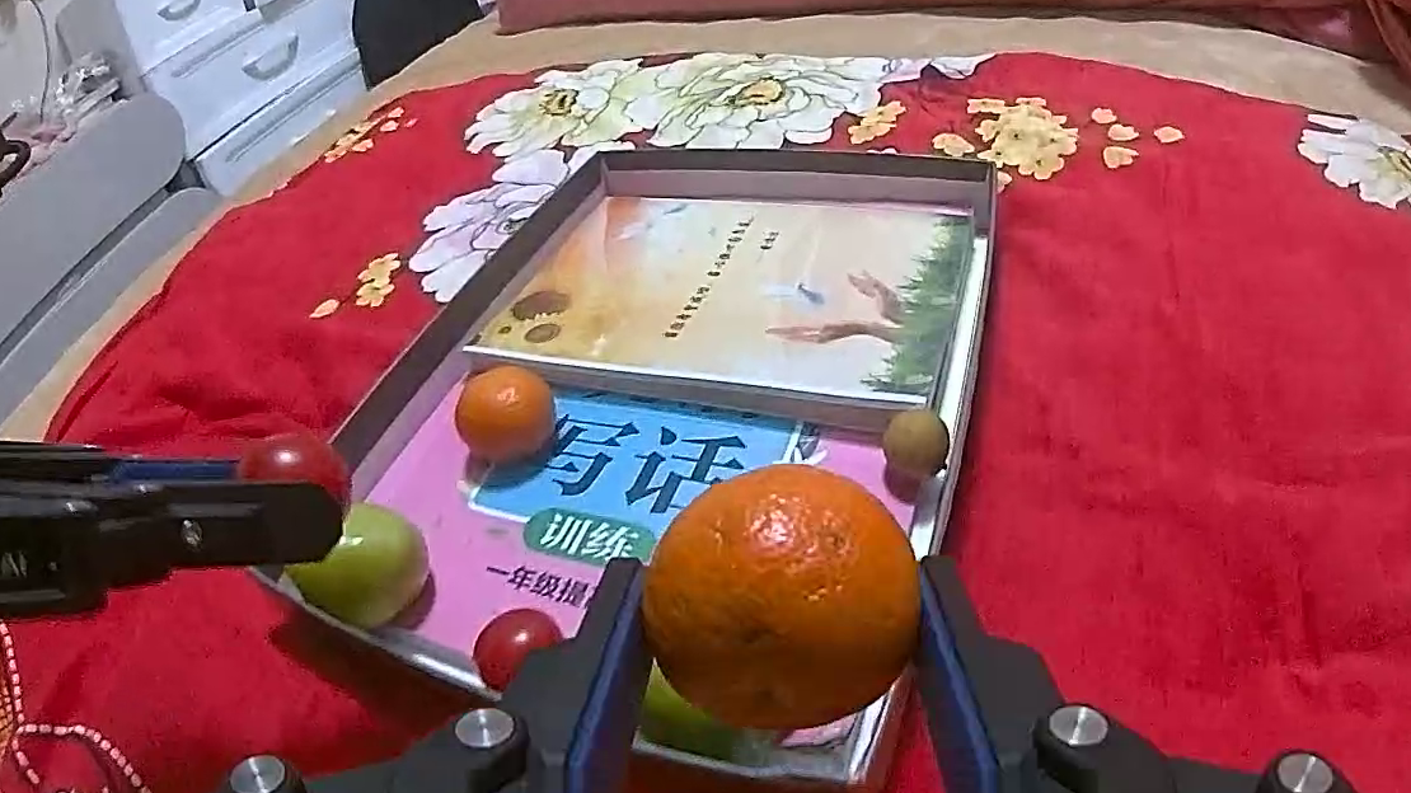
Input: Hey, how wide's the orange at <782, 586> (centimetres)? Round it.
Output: I'd estimate 4 centimetres.
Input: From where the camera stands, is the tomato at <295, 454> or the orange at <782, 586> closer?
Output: The orange.
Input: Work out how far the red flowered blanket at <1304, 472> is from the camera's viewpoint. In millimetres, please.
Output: About 225 millimetres.
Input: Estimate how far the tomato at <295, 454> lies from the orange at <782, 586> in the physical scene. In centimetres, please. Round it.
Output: Looks like 13 centimetres.
